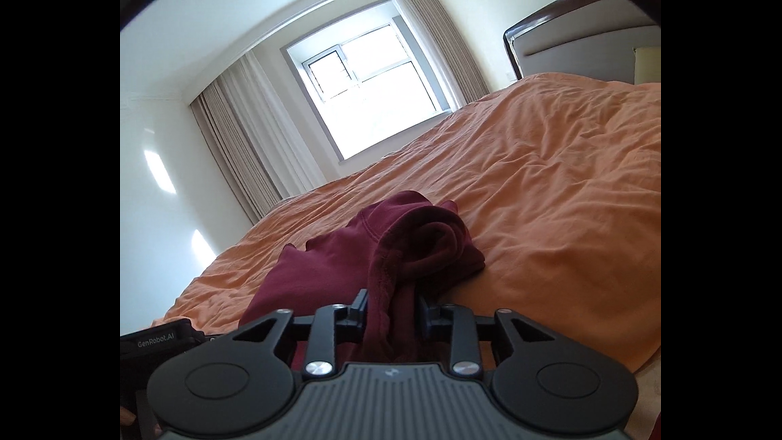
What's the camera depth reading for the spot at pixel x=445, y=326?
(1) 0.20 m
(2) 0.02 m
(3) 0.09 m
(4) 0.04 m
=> 3
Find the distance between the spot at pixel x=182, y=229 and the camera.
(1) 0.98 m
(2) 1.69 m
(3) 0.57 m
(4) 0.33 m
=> 2
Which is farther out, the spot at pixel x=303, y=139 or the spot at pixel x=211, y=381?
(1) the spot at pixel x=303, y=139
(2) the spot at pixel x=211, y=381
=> 1
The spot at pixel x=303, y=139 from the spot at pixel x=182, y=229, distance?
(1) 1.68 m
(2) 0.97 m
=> 1
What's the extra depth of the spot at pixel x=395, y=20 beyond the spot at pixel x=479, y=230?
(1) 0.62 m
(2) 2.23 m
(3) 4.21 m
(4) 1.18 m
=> 2
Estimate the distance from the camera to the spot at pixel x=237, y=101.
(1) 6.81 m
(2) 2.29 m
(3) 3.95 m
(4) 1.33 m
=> 2
